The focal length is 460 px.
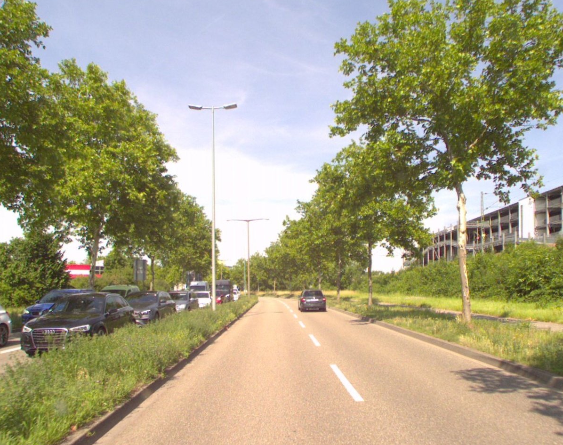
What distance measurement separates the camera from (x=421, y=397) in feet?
20.5

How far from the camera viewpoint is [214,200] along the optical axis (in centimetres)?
2207

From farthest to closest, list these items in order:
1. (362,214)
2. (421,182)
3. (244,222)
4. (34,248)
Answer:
(244,222), (34,248), (362,214), (421,182)

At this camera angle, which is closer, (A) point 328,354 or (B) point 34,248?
(A) point 328,354

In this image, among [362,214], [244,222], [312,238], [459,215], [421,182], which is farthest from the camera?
[244,222]

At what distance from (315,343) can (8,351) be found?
832 cm

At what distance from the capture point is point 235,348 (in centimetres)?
1175

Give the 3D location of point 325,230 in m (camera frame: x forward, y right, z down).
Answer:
(44.12, 4.07, 0.95)

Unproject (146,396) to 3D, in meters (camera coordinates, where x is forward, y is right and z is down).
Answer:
(6.33, -1.98, 2.50)

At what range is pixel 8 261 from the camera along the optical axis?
35549 millimetres

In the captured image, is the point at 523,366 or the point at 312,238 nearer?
the point at 523,366

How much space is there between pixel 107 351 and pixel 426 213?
2398 cm

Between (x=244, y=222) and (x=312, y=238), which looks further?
(x=244, y=222)

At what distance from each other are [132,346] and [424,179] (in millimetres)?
13731

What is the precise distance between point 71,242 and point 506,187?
28.2 metres

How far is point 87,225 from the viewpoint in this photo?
80.8 ft

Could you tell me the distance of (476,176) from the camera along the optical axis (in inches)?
611

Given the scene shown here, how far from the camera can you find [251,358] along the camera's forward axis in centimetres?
1007

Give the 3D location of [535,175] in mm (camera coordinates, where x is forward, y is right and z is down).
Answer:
(16790, 8963, -1562)

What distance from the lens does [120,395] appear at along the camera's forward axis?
17.9 ft

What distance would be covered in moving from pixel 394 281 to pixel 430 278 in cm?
1491

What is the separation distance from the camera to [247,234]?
5676 centimetres

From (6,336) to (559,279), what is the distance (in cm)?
2937
